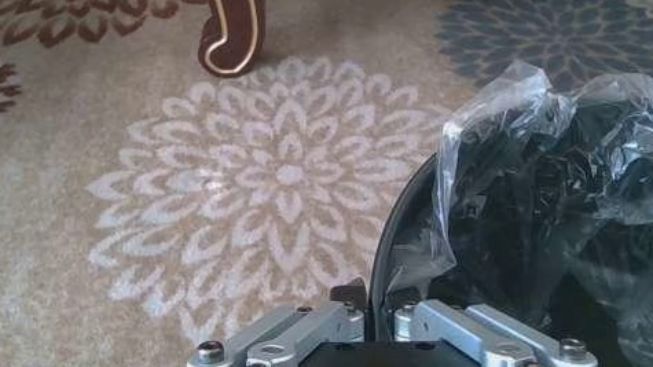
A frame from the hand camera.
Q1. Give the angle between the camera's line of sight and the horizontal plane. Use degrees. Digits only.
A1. 50

